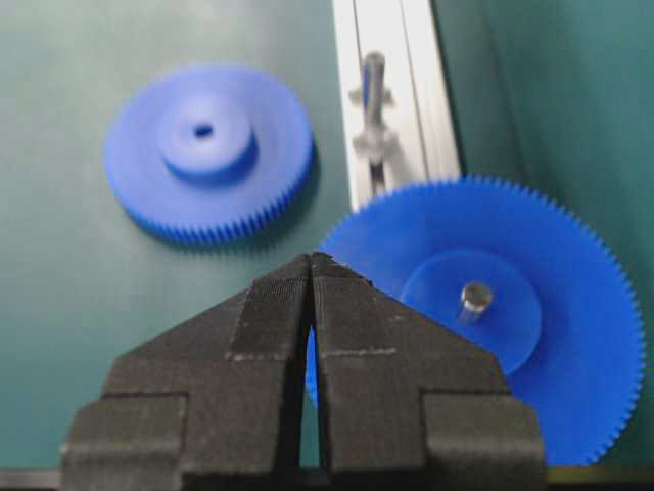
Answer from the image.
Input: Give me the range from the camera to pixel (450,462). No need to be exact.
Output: 3 inches from the camera.
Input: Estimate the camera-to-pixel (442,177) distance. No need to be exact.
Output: 15 inches.
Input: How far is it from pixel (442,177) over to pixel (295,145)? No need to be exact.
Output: That's roughly 3 inches.
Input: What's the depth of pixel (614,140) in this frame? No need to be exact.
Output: Depth: 16 inches.
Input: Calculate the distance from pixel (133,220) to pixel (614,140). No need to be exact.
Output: I get 11 inches.
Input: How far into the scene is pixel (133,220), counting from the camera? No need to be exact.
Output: It's roughly 15 inches from the lens.
